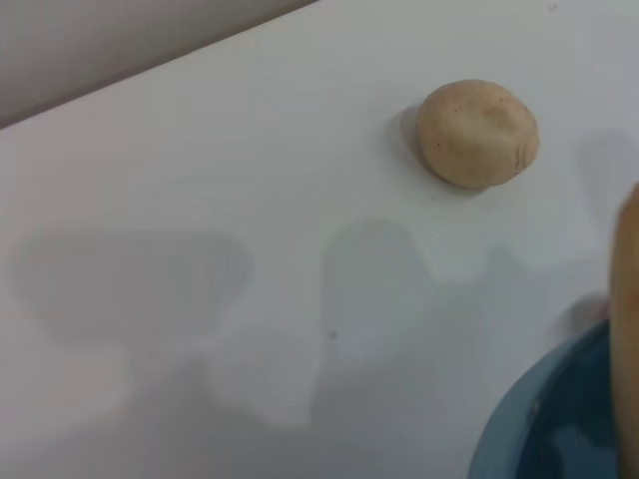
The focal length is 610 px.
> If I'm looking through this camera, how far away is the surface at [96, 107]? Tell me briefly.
It's about 31.8 cm away.
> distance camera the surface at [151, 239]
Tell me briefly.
Somewhere near 29.2 cm.
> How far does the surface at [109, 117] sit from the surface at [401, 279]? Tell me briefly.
They're about 17.2 cm apart.
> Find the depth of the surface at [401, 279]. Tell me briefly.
Maybe 30.8 cm.
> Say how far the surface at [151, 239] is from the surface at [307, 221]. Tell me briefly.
Looks like 7.8 cm.
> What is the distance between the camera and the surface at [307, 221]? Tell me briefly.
I'd say 31.2 cm.
